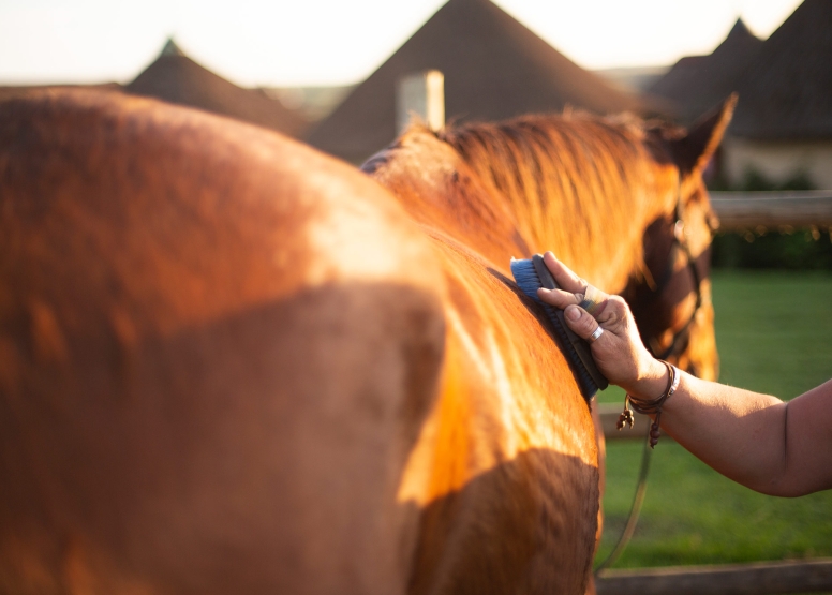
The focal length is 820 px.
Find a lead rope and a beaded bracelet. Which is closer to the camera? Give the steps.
Lead rope: pixel (632, 510), depth ~ 140.6 cm
Beaded bracelet: pixel (651, 404), depth ~ 89.3 cm
Compare the depths: 89.3 < 140.6
Answer: beaded bracelet
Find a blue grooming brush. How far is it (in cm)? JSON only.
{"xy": [562, 332], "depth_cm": 86.3}
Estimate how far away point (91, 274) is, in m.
0.537
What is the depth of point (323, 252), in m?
0.569
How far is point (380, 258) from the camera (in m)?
0.585
